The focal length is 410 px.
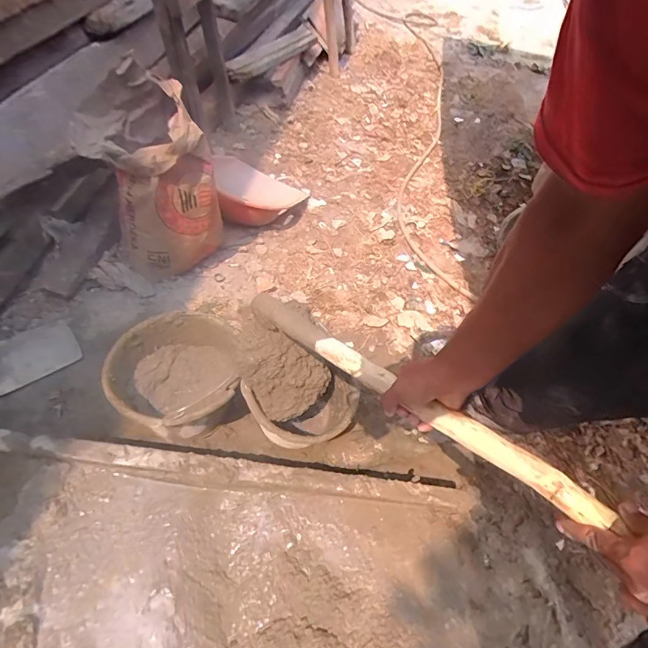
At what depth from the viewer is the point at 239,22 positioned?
2201 millimetres

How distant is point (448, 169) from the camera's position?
2039 millimetres

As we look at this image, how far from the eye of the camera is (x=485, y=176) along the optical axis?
2.020 m

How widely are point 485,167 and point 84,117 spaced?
1797 mm

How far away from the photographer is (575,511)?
17.72 inches

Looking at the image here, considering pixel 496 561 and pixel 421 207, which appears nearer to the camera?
pixel 496 561

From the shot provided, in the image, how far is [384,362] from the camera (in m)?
1.276

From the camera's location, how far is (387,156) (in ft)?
6.739

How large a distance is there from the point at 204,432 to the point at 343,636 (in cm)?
51.4

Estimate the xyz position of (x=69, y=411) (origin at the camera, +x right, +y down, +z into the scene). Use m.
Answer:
(-0.618, 0.212, 1.000)

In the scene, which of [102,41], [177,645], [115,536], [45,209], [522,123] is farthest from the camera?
[522,123]

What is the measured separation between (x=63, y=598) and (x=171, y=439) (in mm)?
332

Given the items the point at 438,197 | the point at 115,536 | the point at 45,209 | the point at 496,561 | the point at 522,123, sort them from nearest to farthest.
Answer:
the point at 115,536, the point at 496,561, the point at 45,209, the point at 438,197, the point at 522,123

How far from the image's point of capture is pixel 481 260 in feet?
5.345

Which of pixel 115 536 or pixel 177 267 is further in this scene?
pixel 177 267

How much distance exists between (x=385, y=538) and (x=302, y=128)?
1896mm

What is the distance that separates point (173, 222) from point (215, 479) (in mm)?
713

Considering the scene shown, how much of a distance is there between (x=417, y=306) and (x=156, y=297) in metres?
0.864

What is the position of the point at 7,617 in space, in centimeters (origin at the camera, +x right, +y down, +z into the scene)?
(-53.3, 49.5, 69.3)

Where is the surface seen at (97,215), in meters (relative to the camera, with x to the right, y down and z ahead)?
(-0.725, -0.348, 1.316)

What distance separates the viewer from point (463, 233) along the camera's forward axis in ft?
5.690

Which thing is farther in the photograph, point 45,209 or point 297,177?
point 297,177

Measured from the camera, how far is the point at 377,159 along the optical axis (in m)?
2.016
